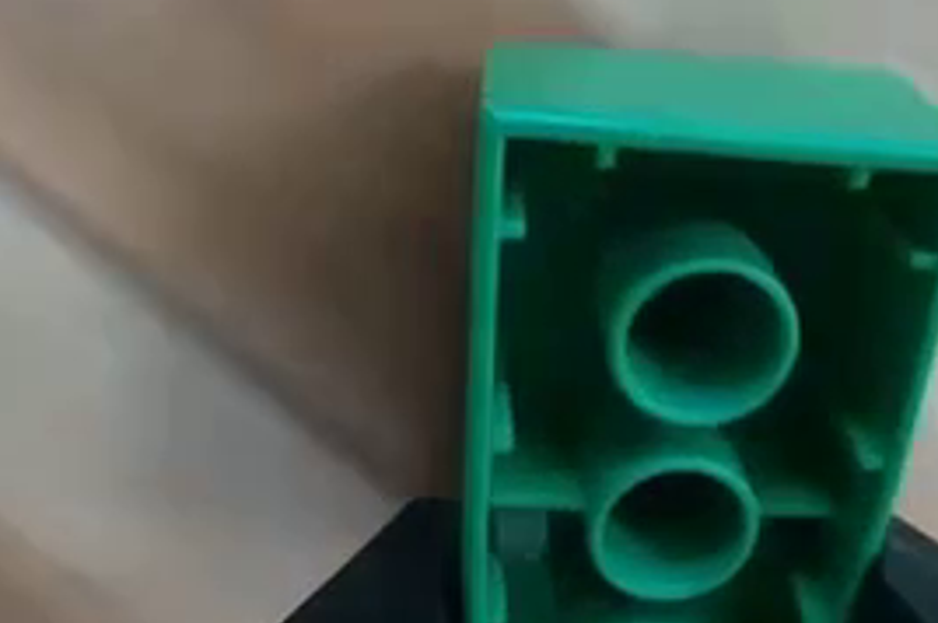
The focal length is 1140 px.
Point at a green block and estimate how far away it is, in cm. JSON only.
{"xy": [722, 197], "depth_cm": 8.2}
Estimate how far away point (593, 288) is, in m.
0.086
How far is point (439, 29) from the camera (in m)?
0.086
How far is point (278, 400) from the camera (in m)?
0.102
